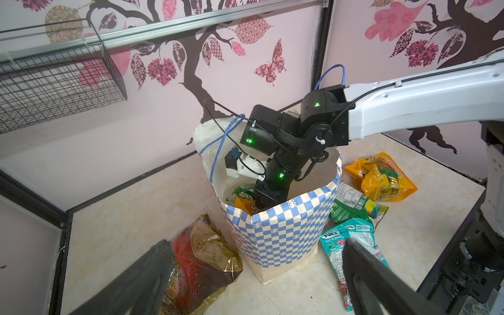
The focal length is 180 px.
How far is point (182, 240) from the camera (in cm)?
43.1
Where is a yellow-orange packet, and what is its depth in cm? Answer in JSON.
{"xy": [380, 179], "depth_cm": 48.7}
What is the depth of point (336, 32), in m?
0.798
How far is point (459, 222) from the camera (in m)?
0.471
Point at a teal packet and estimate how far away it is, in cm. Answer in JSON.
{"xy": [356, 229], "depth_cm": 44.2}
